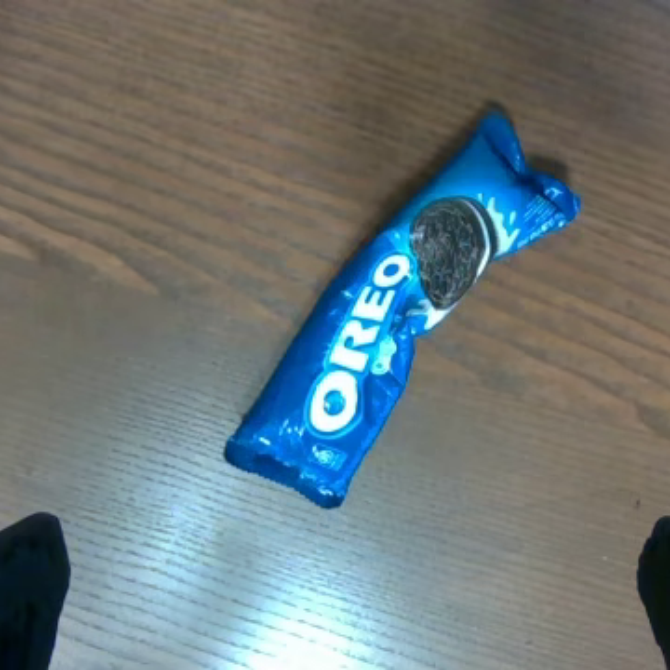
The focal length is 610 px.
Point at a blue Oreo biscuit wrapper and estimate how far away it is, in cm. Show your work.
Location: (488, 205)
Endpoints: (267, 477), (526, 160)
Span in pixels = √((526 − 267)² + (477 − 160)²) = 409 px
Physical span ≈ 18.8 cm
Depth = focal length × physical span ÷ span in pixels = 610 × 18.8 ÷ 409 = 28.0 cm
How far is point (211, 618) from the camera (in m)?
0.303
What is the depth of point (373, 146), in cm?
29.0
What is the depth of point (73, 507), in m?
0.298
